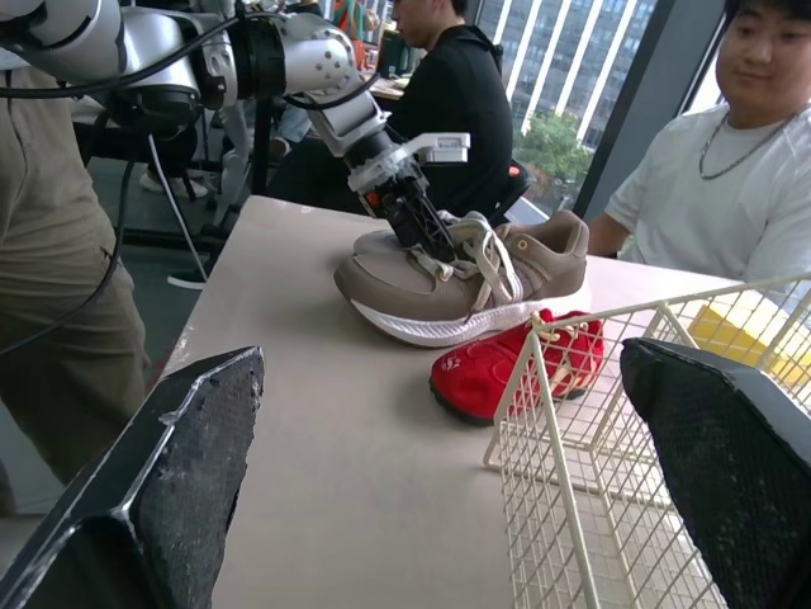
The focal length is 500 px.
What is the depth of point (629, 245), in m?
1.021
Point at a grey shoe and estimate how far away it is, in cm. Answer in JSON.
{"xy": [423, 301], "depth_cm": 41.1}
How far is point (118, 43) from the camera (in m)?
0.306
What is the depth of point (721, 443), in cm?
7.2
